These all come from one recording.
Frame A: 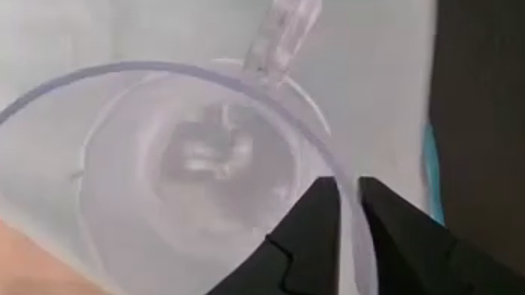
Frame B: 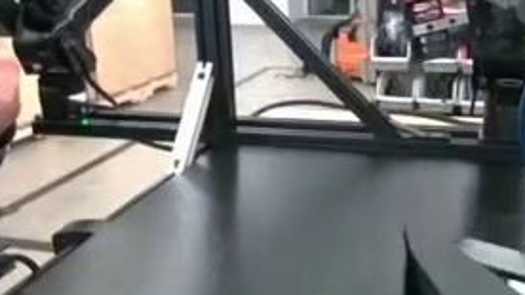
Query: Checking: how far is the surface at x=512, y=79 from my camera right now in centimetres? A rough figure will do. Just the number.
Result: 65
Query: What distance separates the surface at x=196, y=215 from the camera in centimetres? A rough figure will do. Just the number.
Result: 60
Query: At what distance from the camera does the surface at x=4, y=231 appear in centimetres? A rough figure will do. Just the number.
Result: 254
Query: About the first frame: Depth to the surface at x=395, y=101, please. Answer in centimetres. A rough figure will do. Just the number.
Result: 15
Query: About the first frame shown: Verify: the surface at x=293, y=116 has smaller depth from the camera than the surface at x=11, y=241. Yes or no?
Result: Yes.
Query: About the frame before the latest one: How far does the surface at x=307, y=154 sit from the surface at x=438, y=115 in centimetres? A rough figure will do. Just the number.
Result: 5
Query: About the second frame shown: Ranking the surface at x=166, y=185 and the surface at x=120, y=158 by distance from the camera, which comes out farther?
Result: surface at x=120, y=158
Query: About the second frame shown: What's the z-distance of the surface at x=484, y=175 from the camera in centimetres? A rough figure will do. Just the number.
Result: 65
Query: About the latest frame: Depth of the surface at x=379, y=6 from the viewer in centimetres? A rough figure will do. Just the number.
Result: 242
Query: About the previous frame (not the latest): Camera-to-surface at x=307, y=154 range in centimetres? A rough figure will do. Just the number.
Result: 16
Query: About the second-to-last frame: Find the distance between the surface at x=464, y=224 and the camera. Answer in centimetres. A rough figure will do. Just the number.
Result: 17
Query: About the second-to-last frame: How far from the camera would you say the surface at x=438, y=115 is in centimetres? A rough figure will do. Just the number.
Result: 16
